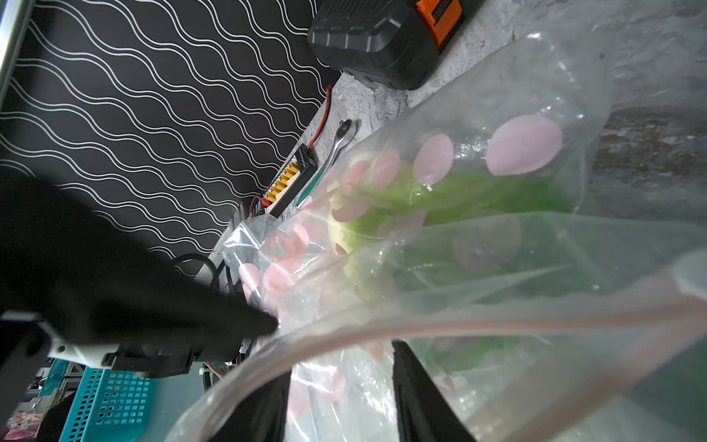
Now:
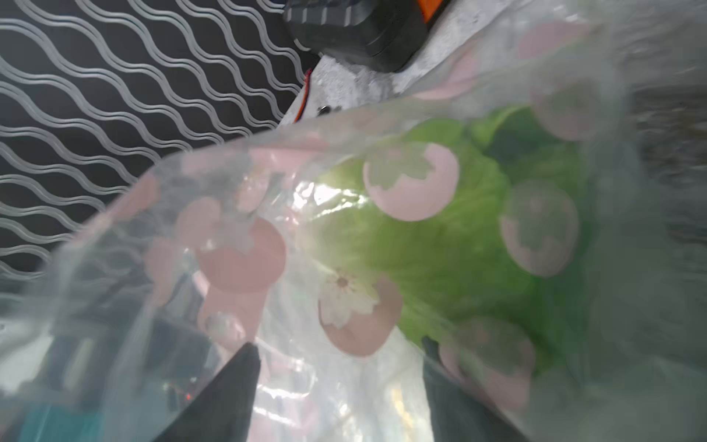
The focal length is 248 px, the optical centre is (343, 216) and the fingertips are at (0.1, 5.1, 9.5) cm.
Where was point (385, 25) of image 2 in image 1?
[402, 51]
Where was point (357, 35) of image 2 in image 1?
[376, 59]
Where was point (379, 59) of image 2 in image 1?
[396, 79]
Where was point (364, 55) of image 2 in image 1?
[382, 75]
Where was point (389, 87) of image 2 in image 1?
[405, 102]
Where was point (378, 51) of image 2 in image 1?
[395, 73]
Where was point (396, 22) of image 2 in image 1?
[411, 49]
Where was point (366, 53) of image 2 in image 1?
[384, 74]
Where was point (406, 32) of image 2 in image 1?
[420, 56]
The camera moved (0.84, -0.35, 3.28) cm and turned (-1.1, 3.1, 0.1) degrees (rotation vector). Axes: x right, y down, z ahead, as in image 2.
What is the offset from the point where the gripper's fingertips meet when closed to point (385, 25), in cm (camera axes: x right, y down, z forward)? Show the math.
Match in image 1: (402, 51)
Lens distortion: small
Corrected for the turn = (402, 51) rotated by (1.1, -3.1, -0.1) degrees = (388, 46)
Disparity in y = 46 - 25 = 21 px
Pixels from centre = 46 - 216 = -170 px
Depth = (focal length * move down - pixels from centre * move ahead) / disparity = (248 * (-0.35) - (-170) * 3.28) / 21 = (-86.8 - (-557.6)) / 21 = 470.8 / 21 = 22.4 cm
Right of the camera ≈ 3.9 cm
Down from the camera ≈ -16.1 cm
Offset = (right, down, depth) - fingertips = (3.9, -16.1, 22.4) - (0.1, 5.1, 9.5) = (3.8, -21.2, 12.9) cm
Between the fingers? no
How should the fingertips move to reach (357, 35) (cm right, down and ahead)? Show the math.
Match in image 1: (376, 59)
Lens distortion: small
Corrected for the turn = (376, 59) rotated by (1.1, -3.1, -0.1) degrees = (362, 53)
Disparity in y = 53 - 35 = 18 px
Pixels from centre = 53 - 216 = -163 px
Depth = (focal length * move down - pixels from centre * move ahead) / disparity = (248 * (-0.35) - (-163) * 3.28) / 18 = (-86.8 - (-534.64)) / 18 = 447.84 / 18 = 24.9 cm
Right of the camera ≈ 1.5 cm
Down from the camera ≈ -17.0 cm
Offset = (right, down, depth) - fingertips = (1.5, -17.0, 24.9) - (0.1, 5.1, 9.5) = (1.4, -22.1, 15.4) cm
Between the fingers? no
